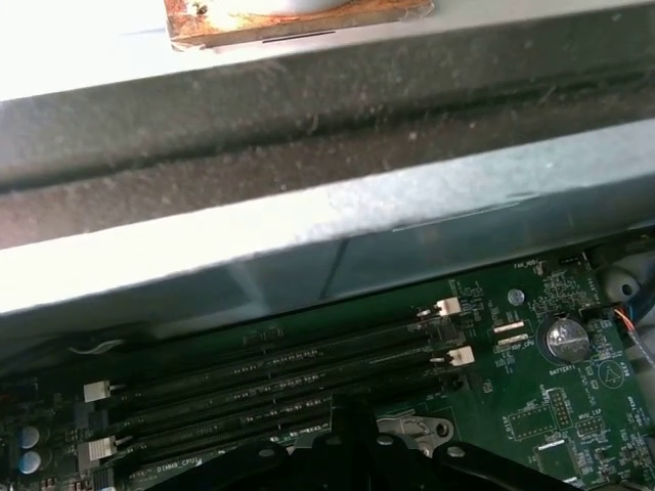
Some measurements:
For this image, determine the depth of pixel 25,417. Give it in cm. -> 16.2 cm.
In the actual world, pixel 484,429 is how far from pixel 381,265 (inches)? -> 3.9 in.
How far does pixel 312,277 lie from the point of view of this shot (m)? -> 0.126 m.
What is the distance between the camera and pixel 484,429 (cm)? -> 17.4 cm.
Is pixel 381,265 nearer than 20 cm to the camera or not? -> Yes.
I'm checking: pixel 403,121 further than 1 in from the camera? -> Yes.
